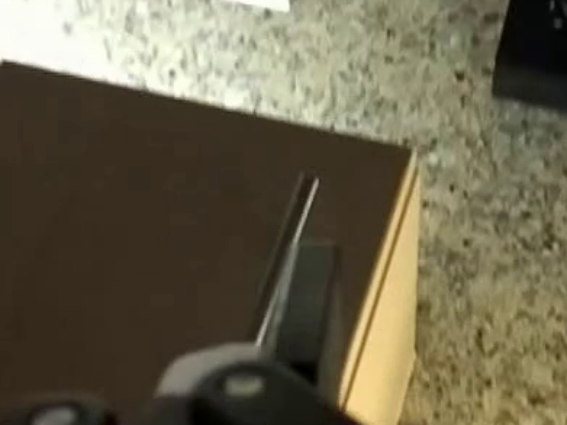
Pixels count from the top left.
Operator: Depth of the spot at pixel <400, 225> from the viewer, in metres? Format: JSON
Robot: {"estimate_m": 0.61}
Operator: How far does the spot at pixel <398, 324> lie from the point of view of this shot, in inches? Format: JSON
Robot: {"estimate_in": 28}
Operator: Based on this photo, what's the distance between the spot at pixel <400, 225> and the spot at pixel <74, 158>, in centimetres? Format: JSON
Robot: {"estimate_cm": 19}
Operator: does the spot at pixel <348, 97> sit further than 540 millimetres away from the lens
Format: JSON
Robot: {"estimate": true}
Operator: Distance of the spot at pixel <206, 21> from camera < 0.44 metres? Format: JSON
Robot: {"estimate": false}
